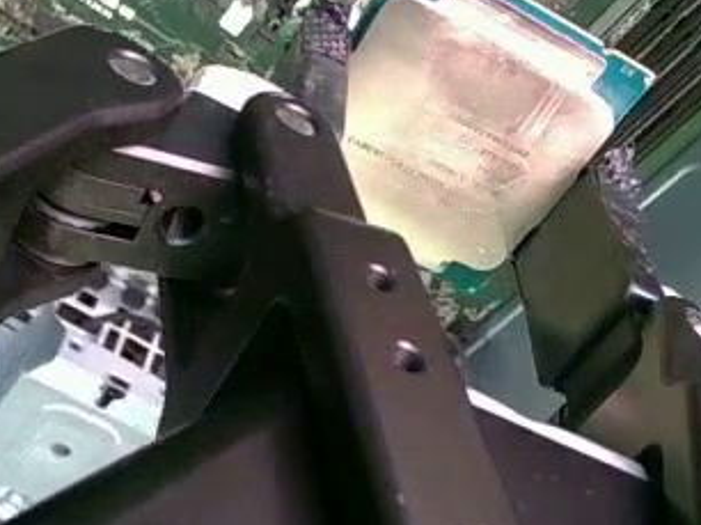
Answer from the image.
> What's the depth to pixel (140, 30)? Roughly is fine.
0.29 meters
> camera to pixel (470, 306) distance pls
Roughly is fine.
0.35 meters
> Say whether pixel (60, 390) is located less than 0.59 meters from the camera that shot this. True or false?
true
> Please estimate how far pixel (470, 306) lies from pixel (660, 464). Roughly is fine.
0.26 meters
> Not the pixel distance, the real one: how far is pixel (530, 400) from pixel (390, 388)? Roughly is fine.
0.25 meters
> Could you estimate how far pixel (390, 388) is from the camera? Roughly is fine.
0.07 meters
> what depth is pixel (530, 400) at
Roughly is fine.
0.31 meters
